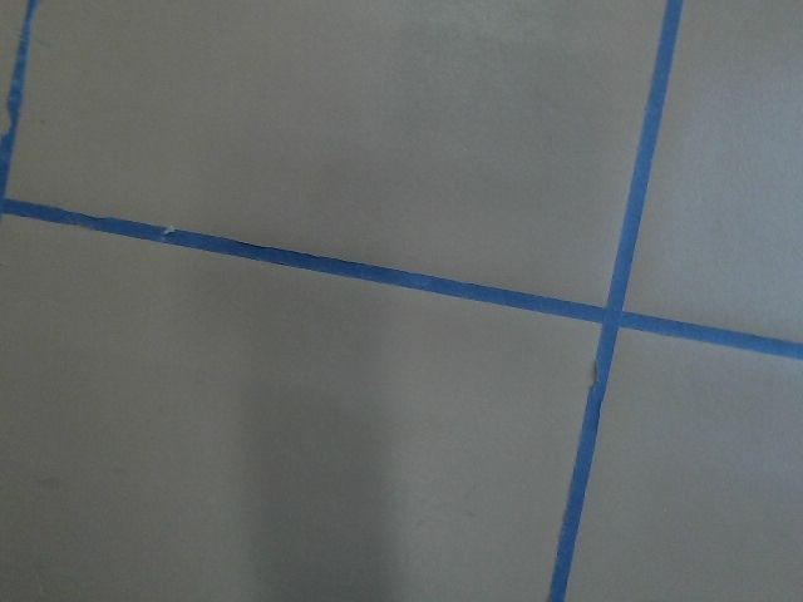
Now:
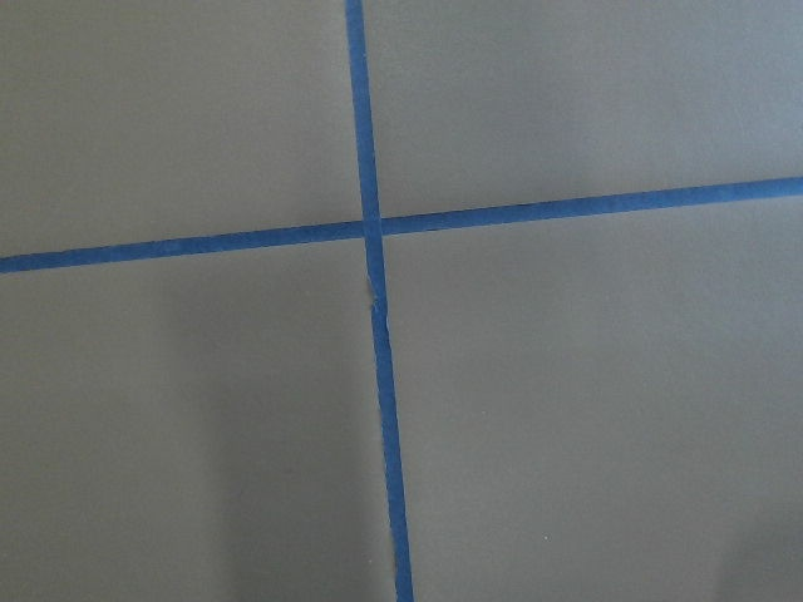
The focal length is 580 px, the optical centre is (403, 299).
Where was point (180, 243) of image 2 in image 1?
[431, 281]
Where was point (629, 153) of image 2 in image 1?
out of view
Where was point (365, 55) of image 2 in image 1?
[651, 160]
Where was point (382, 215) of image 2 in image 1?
[624, 308]
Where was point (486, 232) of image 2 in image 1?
[714, 351]
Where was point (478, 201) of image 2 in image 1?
[716, 321]
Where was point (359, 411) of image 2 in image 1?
[552, 479]
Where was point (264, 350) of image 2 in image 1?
[480, 399]
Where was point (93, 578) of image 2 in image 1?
[260, 562]
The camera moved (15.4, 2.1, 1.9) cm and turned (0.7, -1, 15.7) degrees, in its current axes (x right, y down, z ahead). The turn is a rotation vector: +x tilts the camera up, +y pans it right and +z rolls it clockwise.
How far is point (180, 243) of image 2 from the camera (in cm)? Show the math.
In image 1: (431, 281)
Lens distortion: small
Without the rotation = (431, 281) rotated by (-0.7, 1, -15.7) degrees = (436, 280)
Parallax in x = 436 - 180 = 256 px
Pixels from centre = 436 - 403 = 33 px
Depth = (focal length · move right - pixels from centre · move ahead) / parallax = (580 · 15.4 - 33 · 1.9) / 256 = (8932 - 62.7) / 256 = 8869.3 / 256 = 34.6 cm
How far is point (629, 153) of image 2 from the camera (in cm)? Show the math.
In image 1: out of view, so can't triangulate
Depth by eye ≈ 33.2 cm
